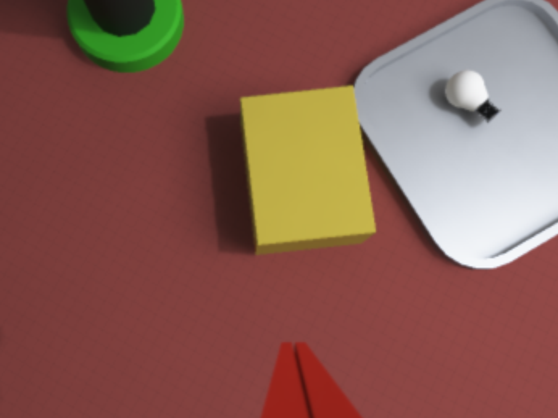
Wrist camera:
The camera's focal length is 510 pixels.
Let me check the distance from the tray located at column 512, row 157 to the bulb located at column 470, row 94.
6.1 centimeters
Which one's nearer, the box located at column 305, row 170 or the tray located at column 512, row 157?
The box
How far does the box located at column 305, row 170 sit from the surface at column 205, row 55?
14.0 centimeters
